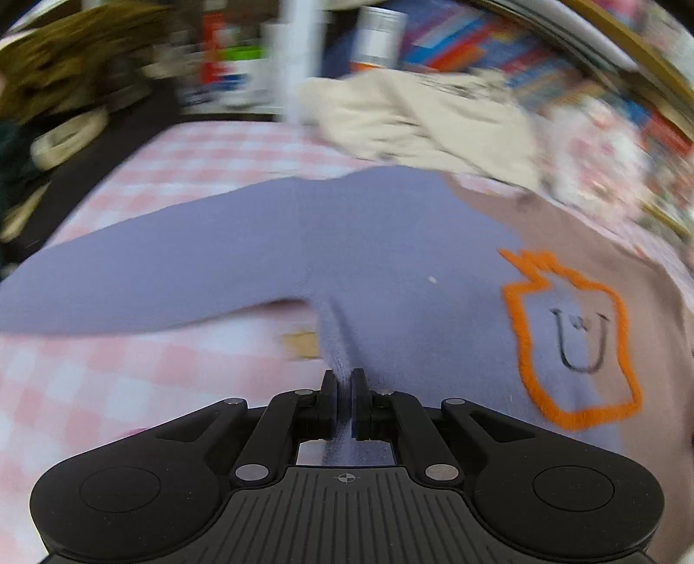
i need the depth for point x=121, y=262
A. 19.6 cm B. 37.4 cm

A

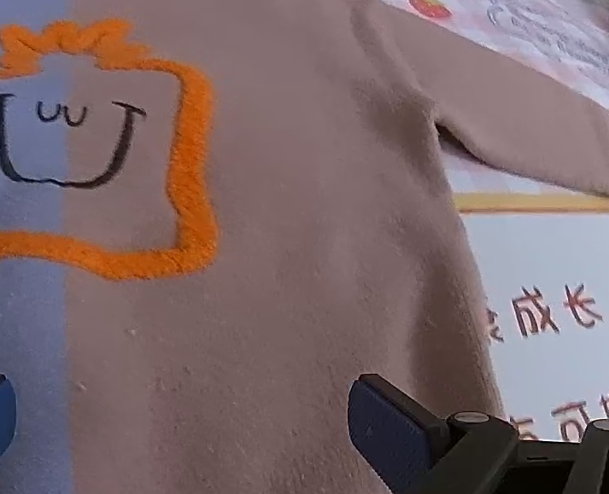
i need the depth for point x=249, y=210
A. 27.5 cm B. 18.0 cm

A

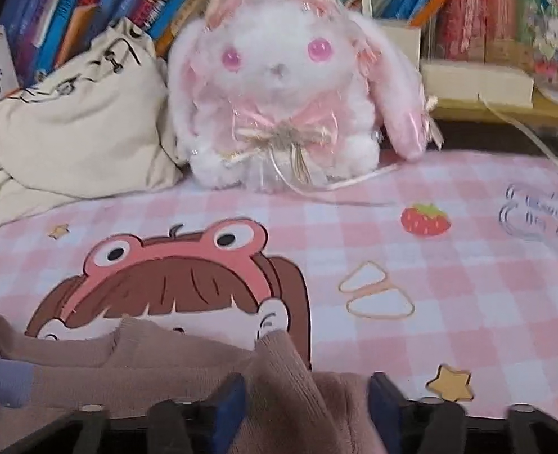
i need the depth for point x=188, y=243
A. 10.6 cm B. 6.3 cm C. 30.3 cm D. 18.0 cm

C

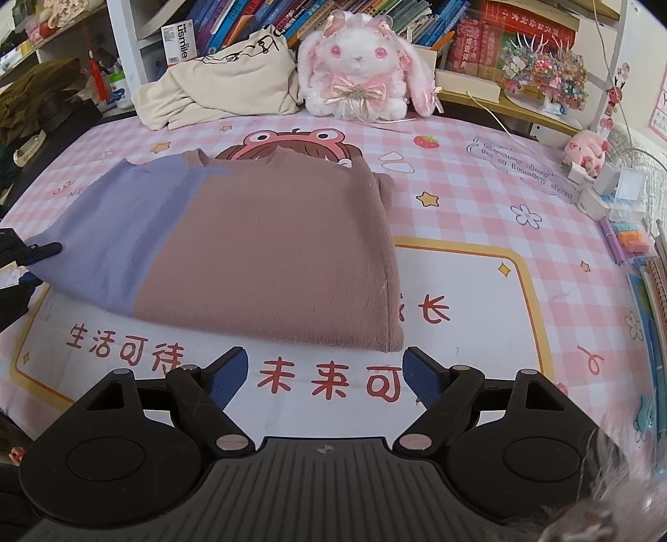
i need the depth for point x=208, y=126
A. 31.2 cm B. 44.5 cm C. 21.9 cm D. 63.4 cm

B

